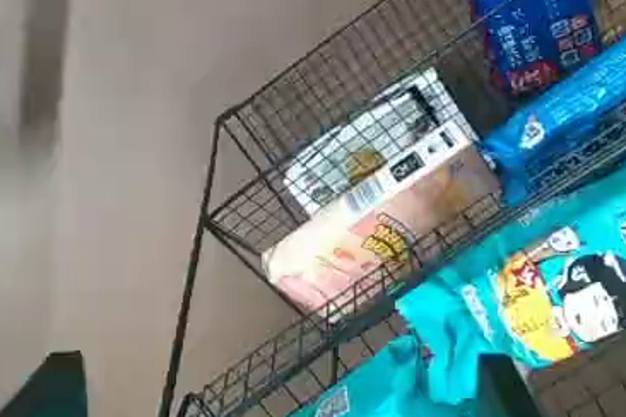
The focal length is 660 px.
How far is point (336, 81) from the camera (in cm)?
59.7
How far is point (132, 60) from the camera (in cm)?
61.1
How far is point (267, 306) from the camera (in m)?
0.640
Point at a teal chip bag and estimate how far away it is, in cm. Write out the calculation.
Location: (618, 253)
Opposite edges: (535, 212), (600, 338)
Apparent span = sqrt((600 - 535)^2 + (338 - 212)^2) = 142 px
Actual span: about 4.8 cm
Depth = focal length * actual span / apparent span = 660 * 4.8 / 142 = 22.3 cm
